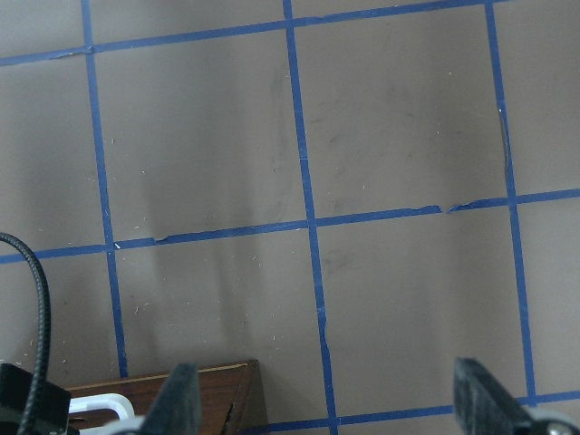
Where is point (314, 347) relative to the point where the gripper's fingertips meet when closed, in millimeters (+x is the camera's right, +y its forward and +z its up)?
(16, 336, -94)

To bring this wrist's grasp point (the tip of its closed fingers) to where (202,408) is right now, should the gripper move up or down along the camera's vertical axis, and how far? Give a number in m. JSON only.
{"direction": "down", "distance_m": 0.123}

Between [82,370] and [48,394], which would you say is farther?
[82,370]

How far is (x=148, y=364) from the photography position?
1.642 feet

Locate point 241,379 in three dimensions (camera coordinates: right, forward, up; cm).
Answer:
(-5.3, 45.2, -17.2)

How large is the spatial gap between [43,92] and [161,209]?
19.9 centimetres

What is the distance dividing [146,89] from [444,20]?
1.179 ft

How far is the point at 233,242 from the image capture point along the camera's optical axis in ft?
1.63

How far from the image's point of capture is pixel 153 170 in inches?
19.63

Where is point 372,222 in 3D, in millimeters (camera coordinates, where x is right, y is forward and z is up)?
(95, 495, -4)

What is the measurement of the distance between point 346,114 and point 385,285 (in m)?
0.21

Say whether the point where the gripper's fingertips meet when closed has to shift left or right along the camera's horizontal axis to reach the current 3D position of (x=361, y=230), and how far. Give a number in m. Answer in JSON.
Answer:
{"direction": "right", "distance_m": 0.070}

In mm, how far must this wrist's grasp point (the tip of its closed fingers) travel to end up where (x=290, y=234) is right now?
339

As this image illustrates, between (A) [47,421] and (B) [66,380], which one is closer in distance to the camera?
(A) [47,421]

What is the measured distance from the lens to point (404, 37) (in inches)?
19.37

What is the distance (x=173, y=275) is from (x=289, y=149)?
0.665 ft

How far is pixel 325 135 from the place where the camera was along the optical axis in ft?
1.62

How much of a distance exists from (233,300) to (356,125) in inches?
9.93

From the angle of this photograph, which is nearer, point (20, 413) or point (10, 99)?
point (20, 413)

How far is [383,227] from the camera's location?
0.49 m

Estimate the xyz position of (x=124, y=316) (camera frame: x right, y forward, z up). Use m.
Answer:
(-0.198, 0.500, -0.116)

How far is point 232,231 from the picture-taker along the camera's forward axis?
1.635ft

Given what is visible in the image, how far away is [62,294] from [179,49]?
0.32 m

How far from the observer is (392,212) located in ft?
1.62

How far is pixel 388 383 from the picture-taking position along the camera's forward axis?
0.49 metres
